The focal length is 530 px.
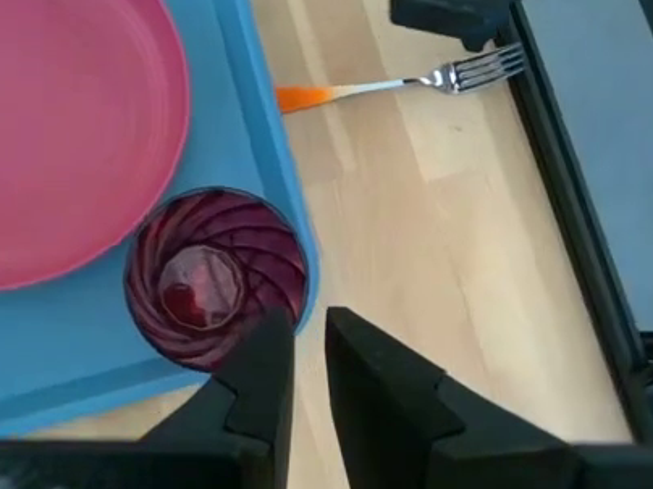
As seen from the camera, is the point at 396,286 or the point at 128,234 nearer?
the point at 128,234

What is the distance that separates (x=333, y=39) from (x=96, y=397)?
30.9cm

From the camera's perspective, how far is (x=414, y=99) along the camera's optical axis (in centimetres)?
42.3

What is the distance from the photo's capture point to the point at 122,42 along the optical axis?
343 mm

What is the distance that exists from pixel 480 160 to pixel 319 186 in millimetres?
135

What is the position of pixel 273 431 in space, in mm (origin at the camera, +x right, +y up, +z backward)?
(-6, -21, -59)

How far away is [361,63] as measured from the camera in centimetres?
41.4

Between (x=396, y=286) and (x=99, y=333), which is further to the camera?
(x=396, y=286)

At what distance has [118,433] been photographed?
32.5 cm

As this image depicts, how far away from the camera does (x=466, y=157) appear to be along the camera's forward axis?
431mm

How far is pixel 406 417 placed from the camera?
65mm

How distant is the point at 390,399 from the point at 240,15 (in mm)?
354

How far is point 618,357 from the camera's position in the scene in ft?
1.415

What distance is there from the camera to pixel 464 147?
0.431 metres

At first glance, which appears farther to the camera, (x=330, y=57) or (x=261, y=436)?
(x=330, y=57)

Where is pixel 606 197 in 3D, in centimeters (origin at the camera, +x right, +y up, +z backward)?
(81.0, 13.6, -166.3)

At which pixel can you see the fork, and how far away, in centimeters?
[396,86], 41.9 centimeters

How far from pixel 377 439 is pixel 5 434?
30.4 centimetres

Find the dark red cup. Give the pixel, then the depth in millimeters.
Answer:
(215,276), 351 millimeters
